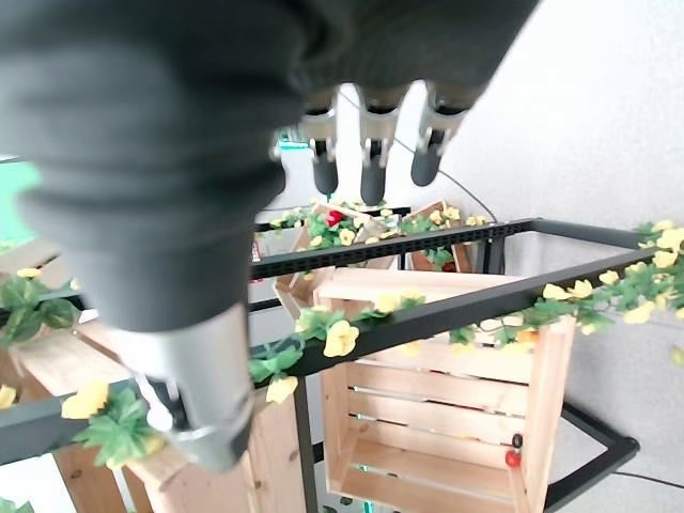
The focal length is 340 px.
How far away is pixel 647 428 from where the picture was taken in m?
0.82

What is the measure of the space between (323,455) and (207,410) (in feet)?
2.53

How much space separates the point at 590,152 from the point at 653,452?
0.75 metres

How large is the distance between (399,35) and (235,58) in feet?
0.13

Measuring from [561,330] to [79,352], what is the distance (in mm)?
655

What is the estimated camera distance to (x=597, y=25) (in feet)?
2.46

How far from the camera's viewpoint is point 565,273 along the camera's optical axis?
512mm

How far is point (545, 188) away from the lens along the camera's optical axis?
94.7 centimetres

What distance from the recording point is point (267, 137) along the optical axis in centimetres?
6.1

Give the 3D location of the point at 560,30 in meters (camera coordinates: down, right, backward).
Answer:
(-0.599, 0.583, -0.826)

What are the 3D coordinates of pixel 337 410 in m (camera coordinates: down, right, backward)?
(0.320, 0.030, -0.787)

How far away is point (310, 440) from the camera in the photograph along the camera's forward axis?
382mm

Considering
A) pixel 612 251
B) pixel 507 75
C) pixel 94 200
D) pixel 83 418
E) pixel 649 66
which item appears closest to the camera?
pixel 94 200

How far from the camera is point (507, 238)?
1094 mm

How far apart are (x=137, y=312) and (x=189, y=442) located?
0.04m

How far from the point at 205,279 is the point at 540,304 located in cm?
51.9

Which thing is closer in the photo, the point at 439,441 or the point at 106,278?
the point at 106,278

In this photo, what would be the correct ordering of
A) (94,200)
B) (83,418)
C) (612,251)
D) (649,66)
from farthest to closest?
(612,251)
(649,66)
(83,418)
(94,200)

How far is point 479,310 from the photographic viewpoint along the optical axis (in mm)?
432

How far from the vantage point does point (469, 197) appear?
1.22 meters

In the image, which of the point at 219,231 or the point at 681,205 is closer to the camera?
the point at 219,231

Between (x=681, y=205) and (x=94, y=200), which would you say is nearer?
(x=94, y=200)

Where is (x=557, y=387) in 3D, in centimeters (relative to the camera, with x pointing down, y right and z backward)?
(17.9, 36.6, -53.2)
